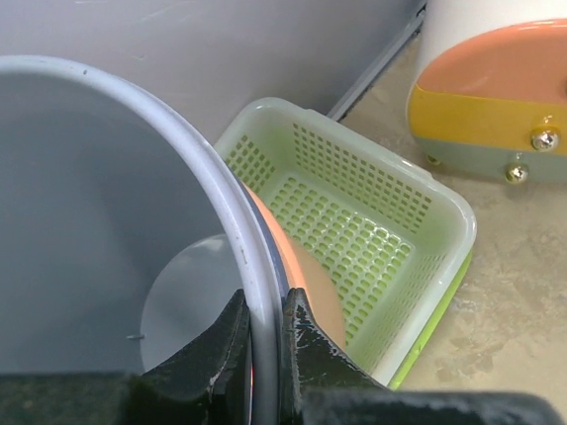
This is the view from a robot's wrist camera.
From where this photo was taken, how far away is the spot at pixel x=469, y=230?
~14.4 inches.

From where this photo was taken, how far away is the perforated green basket located at x=365, y=212?
~19.5 inches.

From where this photo was taken, how far away is the bucket located at x=19, y=203?
~7.9 inches.

From where this photo was taken, how far away is the spot at pixel x=6, y=110?
~6.5 inches.

From where this photo was taken, how far away is the spot at pixel x=86, y=171?
~7.9 inches.

From where this photo was taken, how far away is the spot at pixel x=392, y=118?
~21.2 inches.

What's the distance from my viewpoint to the spot at pixel x=394, y=4?
~21.1 inches.

